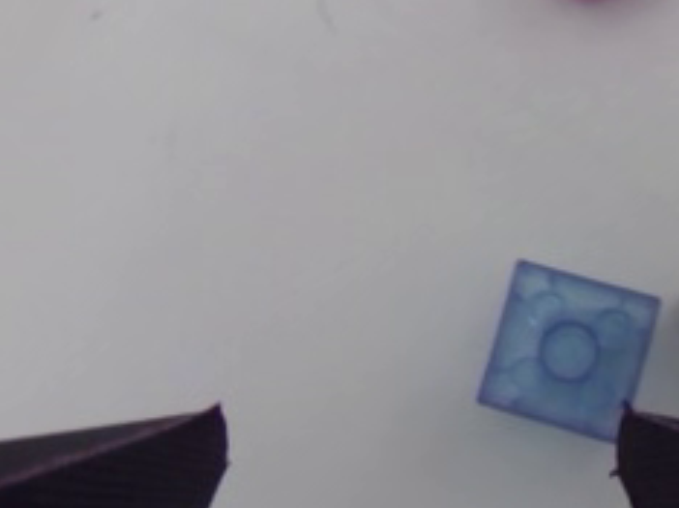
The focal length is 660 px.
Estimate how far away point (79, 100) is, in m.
0.204
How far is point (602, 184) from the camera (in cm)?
15.7
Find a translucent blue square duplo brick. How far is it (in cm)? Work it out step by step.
Pixel: (573, 343)
Opposite edges: (548, 421), (590, 279)
Apparent size = sqrt((590 - 548)^2 + (421 - 279)^2) = 148 px
Real size ≈ 3.0 cm
Distance from the camera = focal length * real size / apparent size = 660 * 3.0 / 148 = 13.4 cm
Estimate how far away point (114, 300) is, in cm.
18.8
